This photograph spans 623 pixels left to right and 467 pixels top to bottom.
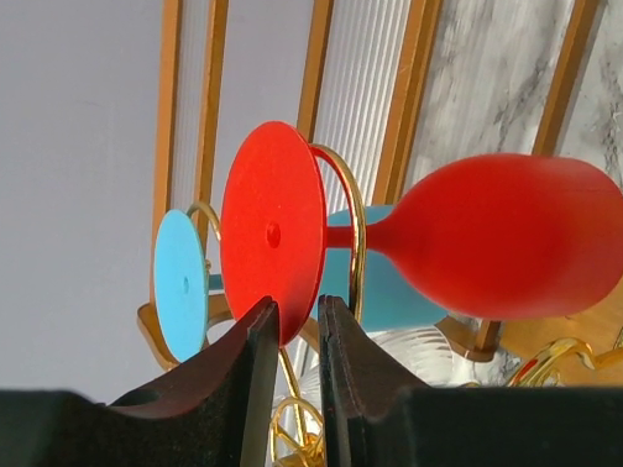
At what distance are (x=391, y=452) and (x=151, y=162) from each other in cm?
56.0

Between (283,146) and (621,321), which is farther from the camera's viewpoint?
(621,321)

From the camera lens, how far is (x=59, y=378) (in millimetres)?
599

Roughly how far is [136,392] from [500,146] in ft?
1.513

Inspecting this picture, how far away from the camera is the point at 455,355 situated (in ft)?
1.732

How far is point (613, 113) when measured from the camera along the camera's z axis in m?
0.383

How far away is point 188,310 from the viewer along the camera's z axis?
0.785 feet

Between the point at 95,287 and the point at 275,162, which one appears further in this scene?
the point at 95,287

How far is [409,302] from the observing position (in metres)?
0.281

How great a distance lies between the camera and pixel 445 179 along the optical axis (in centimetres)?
19.8

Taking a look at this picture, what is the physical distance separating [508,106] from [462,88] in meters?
0.061

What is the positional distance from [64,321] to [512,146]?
532 mm

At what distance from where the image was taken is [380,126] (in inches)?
23.77

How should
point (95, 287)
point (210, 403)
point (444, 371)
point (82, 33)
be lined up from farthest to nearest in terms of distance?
point (95, 287) > point (444, 371) > point (82, 33) > point (210, 403)

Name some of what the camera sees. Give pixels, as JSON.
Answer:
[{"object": "blue glass", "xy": [178, 282]}, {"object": "red wine glass", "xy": [503, 251]}]

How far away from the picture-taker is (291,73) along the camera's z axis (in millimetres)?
577

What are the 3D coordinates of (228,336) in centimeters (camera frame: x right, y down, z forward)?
(-1.8, 2.3, 10.6)

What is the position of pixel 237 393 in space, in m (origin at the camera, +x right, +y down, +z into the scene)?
(-0.013, 0.028, 0.084)
